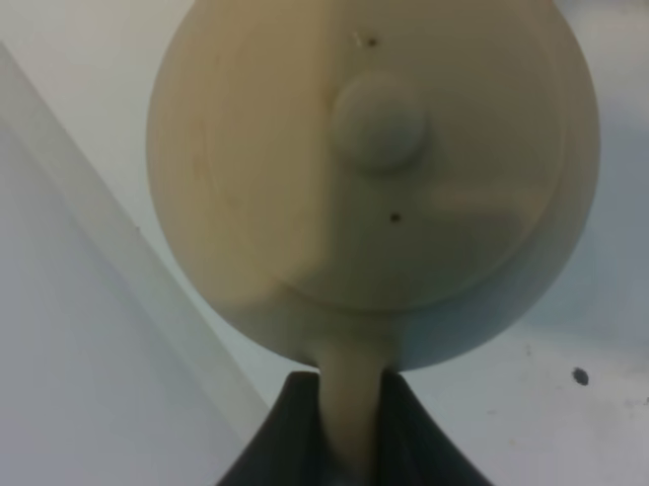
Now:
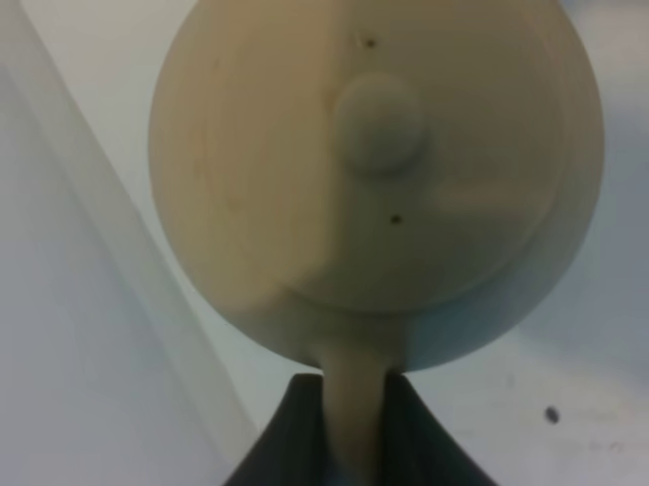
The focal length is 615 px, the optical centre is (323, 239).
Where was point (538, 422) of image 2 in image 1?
[567, 385]
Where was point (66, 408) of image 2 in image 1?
[99, 429]
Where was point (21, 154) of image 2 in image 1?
[25, 183]
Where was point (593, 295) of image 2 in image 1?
[602, 244]
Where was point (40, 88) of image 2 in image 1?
[34, 116]
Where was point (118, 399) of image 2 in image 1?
[149, 415]
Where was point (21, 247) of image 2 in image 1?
[36, 275]
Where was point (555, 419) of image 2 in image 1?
[584, 382]
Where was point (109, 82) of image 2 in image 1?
[98, 100]
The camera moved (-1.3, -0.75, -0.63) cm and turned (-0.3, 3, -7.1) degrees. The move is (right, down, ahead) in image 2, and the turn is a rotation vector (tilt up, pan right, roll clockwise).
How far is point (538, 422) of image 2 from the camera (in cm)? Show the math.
In image 1: (567, 385)
Lens distortion: small
Without the rotation = (567, 385) rotated by (0.3, -3, 7.1) degrees = (511, 405)
Disparity in x = 511 - 538 = -27 px
Pixels from centre = 511 - 323 = 188 px
Depth = (focal length * move right - pixels from centre * move ahead) / disparity = (615 * (-1.3) - 188 * (-0.63)) / (-27) = (-799.5 - (-118.44)) / (-27) = -681.06 / (-27) = 25.2 cm
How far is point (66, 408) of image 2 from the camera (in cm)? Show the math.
In image 1: (99, 429)
Lens distortion: small
Without the rotation = (99, 429) rotated by (0.3, -3, 7.1) degrees = (40, 398)
Disparity in x = 40 - 66 = -26 px
Pixels from centre = 40 - 323 = -283 px
Depth = (focal length * move right - pixels from centre * move ahead) / disparity = (615 * (-1.3) - (-283) * (-0.63)) / (-26) = (-799.5 - 178.29) / (-26) = -977.79 / (-26) = 37.6 cm
